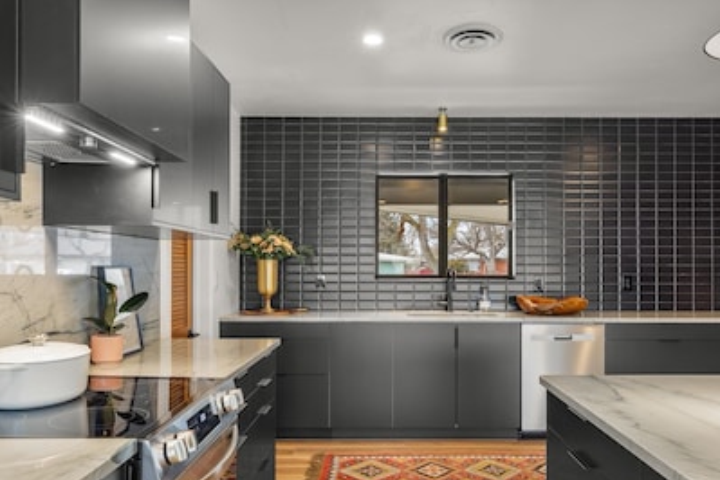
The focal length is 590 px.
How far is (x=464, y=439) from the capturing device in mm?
4046

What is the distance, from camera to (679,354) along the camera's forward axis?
12.9ft

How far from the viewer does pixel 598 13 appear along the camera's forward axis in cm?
283

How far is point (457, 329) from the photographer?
403cm

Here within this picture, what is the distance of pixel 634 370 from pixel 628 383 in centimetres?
248

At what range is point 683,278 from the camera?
15.0ft

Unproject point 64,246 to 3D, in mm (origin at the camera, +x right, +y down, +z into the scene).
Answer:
(-1099, 27, 2274)

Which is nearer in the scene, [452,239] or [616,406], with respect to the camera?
[616,406]

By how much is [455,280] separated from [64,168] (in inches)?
122

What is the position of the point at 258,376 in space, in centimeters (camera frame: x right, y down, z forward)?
(-43, 59, 255)

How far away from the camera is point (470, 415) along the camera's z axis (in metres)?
4.01

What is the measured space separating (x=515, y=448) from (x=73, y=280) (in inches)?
114

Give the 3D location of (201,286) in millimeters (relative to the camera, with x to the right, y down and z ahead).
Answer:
(-1023, 303, 3894)

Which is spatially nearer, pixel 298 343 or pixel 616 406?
pixel 616 406

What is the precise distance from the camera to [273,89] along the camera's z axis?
13.3ft

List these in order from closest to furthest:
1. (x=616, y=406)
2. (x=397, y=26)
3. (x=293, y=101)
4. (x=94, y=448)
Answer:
(x=94, y=448)
(x=616, y=406)
(x=397, y=26)
(x=293, y=101)

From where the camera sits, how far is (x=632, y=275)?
4.58 m

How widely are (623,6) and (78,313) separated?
8.91 feet

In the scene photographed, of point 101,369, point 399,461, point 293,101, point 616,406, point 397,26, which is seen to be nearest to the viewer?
point 616,406

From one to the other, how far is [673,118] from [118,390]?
177 inches

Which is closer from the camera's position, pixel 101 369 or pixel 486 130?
pixel 101 369

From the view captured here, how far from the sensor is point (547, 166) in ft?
15.2

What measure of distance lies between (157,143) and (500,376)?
2951 millimetres
